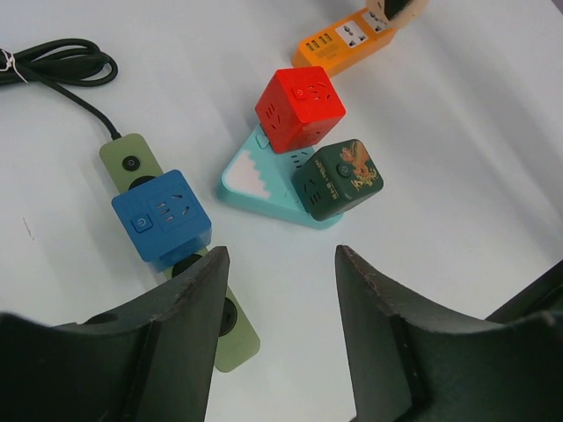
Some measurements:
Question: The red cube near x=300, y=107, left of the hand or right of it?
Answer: right

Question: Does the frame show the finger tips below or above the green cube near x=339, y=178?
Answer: below

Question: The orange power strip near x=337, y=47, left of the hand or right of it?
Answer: right

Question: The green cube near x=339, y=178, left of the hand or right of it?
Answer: right

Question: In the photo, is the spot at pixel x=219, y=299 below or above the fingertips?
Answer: below

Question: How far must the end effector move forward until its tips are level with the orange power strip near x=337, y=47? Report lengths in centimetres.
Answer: 35.3 cm

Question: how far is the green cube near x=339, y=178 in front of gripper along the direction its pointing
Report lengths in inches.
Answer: 5.4 in

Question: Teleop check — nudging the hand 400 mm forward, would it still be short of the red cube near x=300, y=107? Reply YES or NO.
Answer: NO

